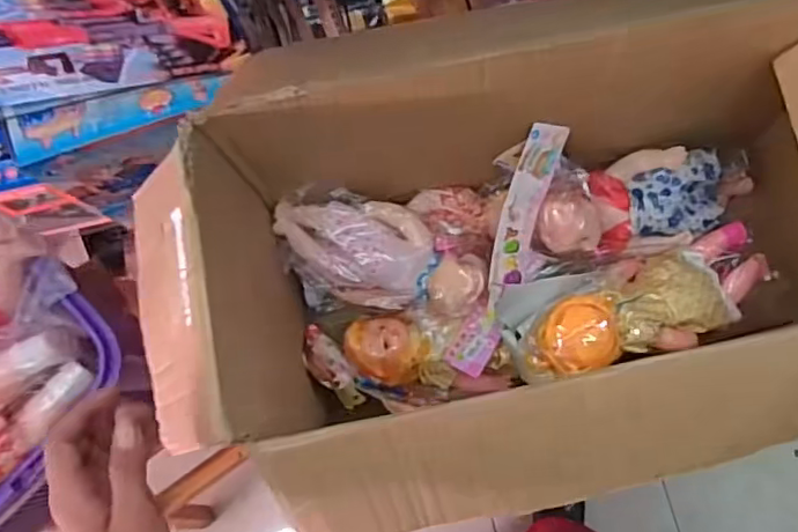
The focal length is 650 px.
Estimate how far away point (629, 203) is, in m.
0.795
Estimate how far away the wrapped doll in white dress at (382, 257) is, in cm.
76.3
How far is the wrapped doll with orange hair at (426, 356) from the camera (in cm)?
79.0
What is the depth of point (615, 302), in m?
0.755
